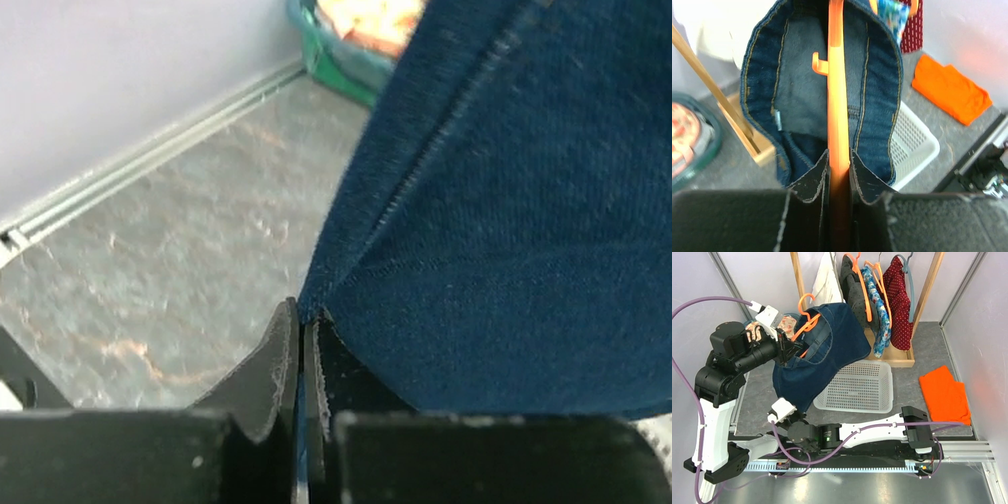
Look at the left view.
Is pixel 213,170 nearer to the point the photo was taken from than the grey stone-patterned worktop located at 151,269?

no

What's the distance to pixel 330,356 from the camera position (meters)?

0.103 meters.

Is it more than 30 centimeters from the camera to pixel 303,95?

yes

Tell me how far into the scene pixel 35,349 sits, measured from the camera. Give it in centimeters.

Roughly 40.1 centimeters from the viewpoint.

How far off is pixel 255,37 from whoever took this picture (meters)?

Roughly 0.649 meters from the viewpoint.

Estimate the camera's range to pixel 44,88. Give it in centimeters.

The camera is 46.0 centimeters from pixel 44,88.

